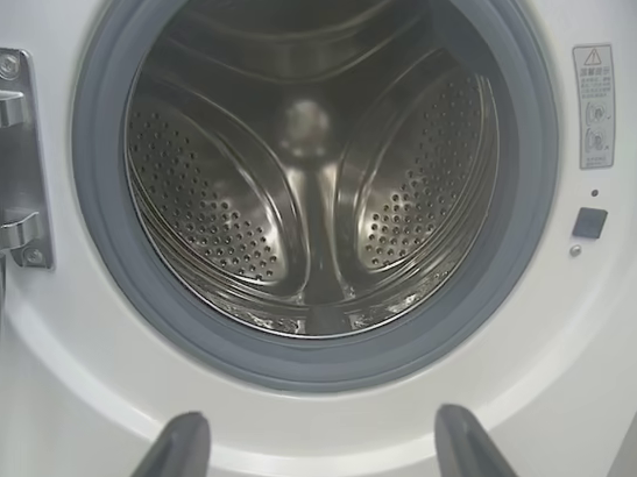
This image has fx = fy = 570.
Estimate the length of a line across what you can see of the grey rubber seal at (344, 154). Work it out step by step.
True size: about 32.6 cm
Edge pixels: (72, 154), (557, 154)
Size in pixels = 557 - 72 = 485 px
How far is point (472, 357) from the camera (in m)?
0.472
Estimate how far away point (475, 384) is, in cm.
48.2
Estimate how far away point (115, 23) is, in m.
0.330
